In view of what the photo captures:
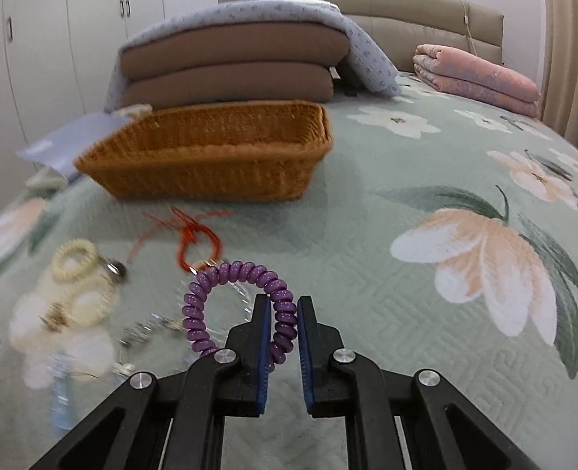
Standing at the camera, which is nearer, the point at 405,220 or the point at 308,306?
the point at 308,306

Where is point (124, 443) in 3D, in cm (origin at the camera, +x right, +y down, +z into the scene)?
(-3.6, 4.7, 4.0)

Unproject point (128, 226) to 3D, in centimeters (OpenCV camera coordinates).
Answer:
(-16.3, -0.8, 24.6)

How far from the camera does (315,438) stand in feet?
0.364

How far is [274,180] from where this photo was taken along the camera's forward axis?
0.241m

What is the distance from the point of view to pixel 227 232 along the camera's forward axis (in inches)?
9.32

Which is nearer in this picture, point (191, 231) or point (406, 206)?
point (191, 231)

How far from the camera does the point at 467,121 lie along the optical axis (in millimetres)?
564

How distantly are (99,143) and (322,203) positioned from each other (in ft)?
0.944

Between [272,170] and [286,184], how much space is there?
2.2 cm

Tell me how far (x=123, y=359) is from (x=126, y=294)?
56 millimetres

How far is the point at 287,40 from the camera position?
1.784 ft

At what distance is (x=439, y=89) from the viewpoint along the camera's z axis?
3.093 feet

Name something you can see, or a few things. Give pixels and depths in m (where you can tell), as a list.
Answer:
- wicker basket (204, 154): 0.217 m
- blue quilt (239, 12): 0.505 m
- purple coil bracelet (208, 284)
- pink blanket (476, 77): 0.843 m

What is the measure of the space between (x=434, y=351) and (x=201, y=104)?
0.725 m

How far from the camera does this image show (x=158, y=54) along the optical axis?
55.5 cm

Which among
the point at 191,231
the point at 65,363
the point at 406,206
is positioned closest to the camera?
the point at 65,363

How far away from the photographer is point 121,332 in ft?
0.516
